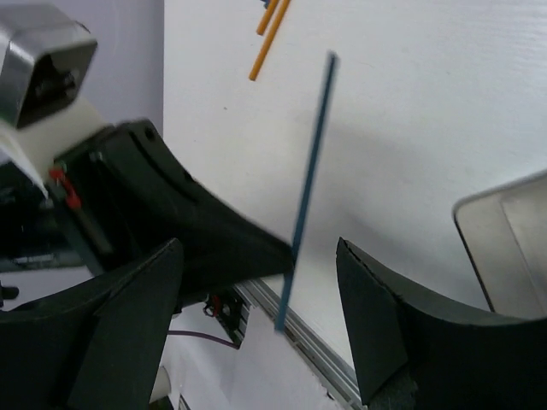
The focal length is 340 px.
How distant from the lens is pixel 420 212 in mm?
265

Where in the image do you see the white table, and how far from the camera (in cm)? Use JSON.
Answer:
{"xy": [428, 102], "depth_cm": 24.8}

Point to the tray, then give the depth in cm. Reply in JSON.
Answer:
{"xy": [504, 229], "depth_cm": 21.9}

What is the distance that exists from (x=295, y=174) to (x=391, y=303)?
305 millimetres

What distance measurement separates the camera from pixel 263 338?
0.48 m

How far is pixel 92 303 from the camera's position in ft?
0.25

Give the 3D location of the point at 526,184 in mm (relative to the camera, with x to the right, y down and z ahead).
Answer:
(157, -16, 206)

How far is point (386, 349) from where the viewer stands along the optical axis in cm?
8.6

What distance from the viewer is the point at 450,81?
0.765 ft

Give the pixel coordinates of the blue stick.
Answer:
(309, 188)

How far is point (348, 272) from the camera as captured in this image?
127 mm

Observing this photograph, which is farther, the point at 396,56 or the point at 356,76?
the point at 356,76

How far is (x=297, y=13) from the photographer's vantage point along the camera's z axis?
0.34m

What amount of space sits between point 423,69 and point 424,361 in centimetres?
24.1

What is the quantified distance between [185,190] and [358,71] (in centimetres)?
19.7

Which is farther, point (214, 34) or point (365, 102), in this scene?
point (214, 34)

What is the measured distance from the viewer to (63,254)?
19.1 centimetres

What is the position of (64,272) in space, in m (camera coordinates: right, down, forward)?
(-0.471, 0.140, 0.746)

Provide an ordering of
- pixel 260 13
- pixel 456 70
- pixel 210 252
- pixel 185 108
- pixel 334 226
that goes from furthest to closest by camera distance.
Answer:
pixel 185 108 → pixel 260 13 → pixel 334 226 → pixel 456 70 → pixel 210 252

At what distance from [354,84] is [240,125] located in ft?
0.65
